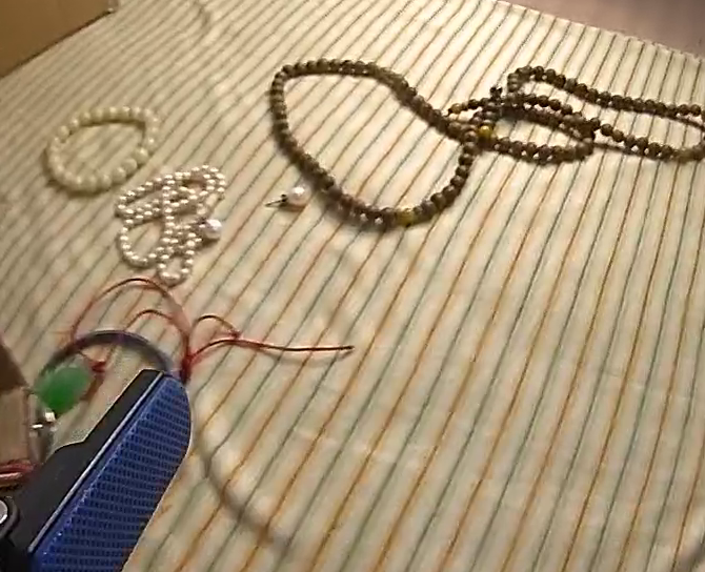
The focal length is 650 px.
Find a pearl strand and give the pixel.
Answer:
(170, 211)

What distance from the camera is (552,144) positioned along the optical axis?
0.971 ft

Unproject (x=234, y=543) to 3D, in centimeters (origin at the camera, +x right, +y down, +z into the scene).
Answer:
(-4.2, 8.7, 20.5)

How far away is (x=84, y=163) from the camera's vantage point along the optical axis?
0.978 ft

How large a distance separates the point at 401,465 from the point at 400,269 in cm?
8.1

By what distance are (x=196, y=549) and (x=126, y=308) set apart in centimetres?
10.1

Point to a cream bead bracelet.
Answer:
(102, 145)

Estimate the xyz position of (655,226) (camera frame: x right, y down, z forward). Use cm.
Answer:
(13.4, -2.4, 26.6)

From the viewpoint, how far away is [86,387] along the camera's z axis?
0.772ft

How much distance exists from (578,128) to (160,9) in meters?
0.26

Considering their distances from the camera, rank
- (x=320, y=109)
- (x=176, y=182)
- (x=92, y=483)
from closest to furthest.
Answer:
(x=92, y=483) < (x=176, y=182) < (x=320, y=109)

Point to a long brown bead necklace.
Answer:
[476, 128]

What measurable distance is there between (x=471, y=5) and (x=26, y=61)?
0.28 metres

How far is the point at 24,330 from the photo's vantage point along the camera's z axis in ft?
0.82

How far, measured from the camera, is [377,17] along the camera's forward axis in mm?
353

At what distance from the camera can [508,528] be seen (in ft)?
0.67

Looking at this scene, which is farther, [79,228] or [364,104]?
[364,104]

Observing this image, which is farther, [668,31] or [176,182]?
[668,31]

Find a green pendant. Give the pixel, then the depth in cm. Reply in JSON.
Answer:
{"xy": [59, 385], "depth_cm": 23.5}

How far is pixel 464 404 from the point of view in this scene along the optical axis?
22.9 cm

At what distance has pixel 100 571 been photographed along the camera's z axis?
0.270 ft
